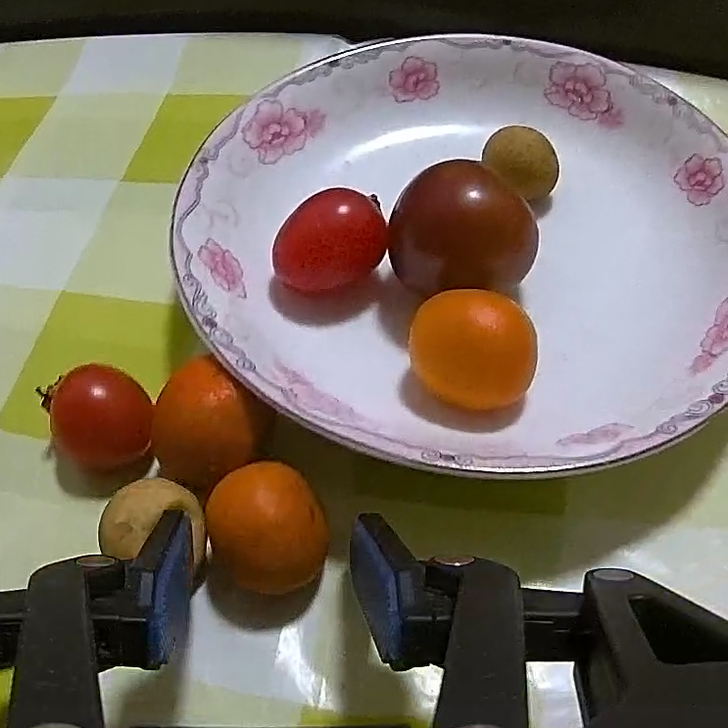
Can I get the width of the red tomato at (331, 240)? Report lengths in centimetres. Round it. 3 centimetres
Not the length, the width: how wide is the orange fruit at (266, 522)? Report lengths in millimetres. 25 millimetres
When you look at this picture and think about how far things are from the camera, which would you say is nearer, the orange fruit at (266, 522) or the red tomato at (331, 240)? the orange fruit
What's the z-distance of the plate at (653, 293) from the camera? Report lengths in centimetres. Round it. 20 centimetres
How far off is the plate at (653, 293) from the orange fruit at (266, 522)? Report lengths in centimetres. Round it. 14 centimetres
